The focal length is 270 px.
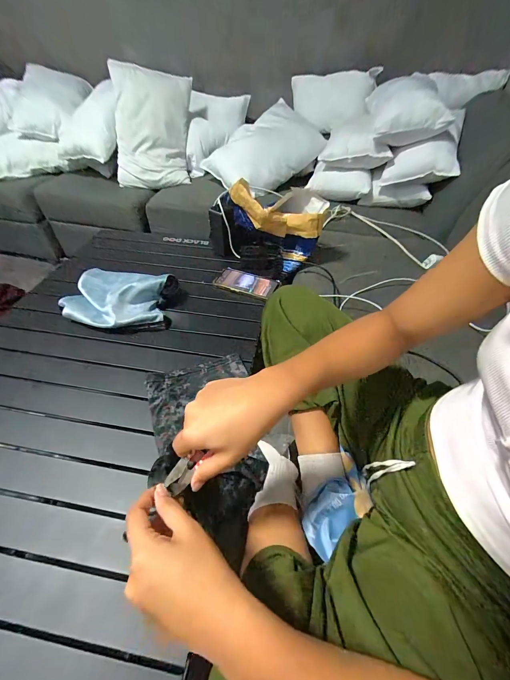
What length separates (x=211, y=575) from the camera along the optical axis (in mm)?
201

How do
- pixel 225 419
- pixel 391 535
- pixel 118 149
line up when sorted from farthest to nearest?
pixel 118 149 → pixel 391 535 → pixel 225 419

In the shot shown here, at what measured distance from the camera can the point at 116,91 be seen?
1091mm

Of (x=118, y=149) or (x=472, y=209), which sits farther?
(x=118, y=149)

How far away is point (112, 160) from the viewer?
1171 mm

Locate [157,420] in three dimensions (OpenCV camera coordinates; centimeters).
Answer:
(-16.2, 13.5, 45.8)

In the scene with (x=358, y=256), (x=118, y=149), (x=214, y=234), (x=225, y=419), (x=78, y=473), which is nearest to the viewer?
(x=225, y=419)

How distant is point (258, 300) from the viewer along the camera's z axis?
0.686 m

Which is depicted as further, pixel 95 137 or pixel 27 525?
pixel 95 137

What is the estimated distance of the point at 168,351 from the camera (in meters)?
0.566

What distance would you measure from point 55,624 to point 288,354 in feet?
1.448

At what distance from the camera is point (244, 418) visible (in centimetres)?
24.6

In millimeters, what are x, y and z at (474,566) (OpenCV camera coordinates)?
(228, 236, 286)

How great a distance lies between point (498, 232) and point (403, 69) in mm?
1693

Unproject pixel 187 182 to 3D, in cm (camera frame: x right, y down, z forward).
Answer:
(-31.6, -74.4, 129.4)

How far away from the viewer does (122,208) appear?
1328mm

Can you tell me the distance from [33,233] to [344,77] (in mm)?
1636

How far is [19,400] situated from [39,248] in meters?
1.386

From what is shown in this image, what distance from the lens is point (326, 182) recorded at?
1143 mm

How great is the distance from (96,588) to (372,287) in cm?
80.7

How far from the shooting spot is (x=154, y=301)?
0.627 metres

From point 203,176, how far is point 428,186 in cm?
98.8

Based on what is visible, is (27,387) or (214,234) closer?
(27,387)
